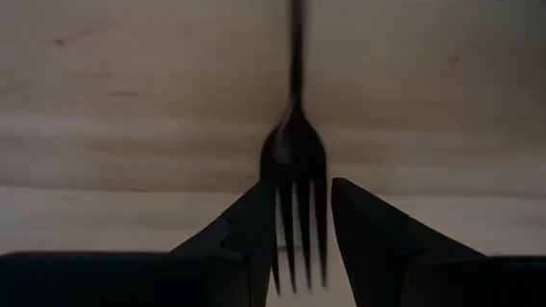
The gripper should point straight at the black fork at (297, 155). How far must it move in each in-plane direction in inches? 0.1 inches to the left and 0.4 inches up in the gripper's frame.
Tool tip moves 0.8 inches along its heading. Still short of the black fork at (297, 155) afterwards? (Y/N) N
